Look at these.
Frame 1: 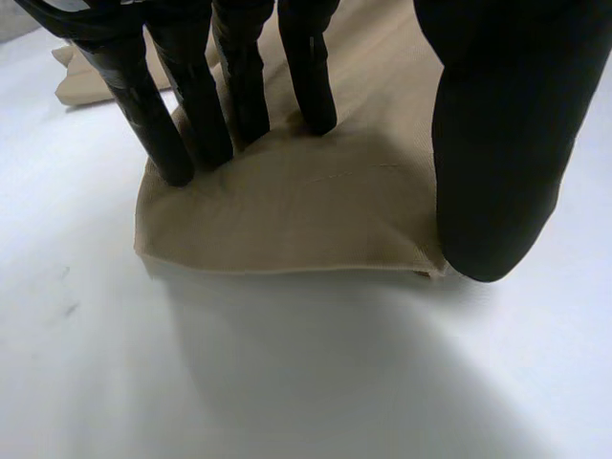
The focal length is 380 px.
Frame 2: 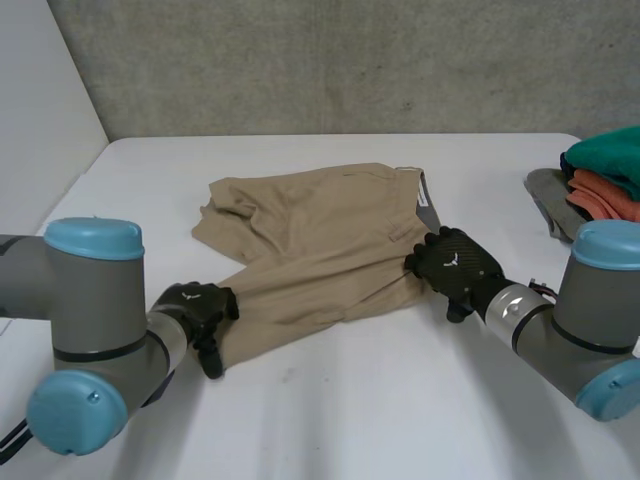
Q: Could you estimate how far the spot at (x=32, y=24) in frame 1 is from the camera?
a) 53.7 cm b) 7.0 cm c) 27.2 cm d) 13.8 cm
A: a
